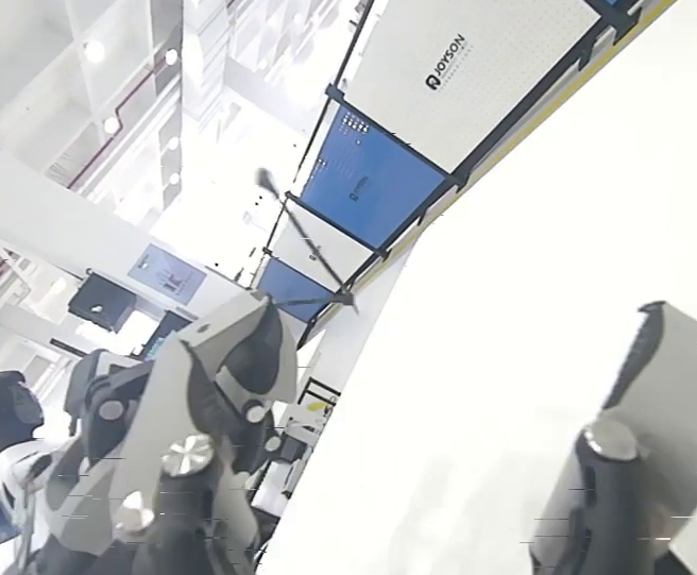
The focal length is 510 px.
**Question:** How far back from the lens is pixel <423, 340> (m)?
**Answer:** Its depth is about 0.495 m.

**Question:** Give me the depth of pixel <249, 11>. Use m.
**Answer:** It's about 6.142 m away.

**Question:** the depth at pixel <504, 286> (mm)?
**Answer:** Around 386 mm.

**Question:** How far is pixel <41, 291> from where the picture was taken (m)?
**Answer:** Estimated at 5.525 m.

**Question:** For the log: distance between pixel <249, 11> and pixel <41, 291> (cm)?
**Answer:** My estimate is 396.7 cm.

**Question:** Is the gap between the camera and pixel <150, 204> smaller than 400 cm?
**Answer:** no

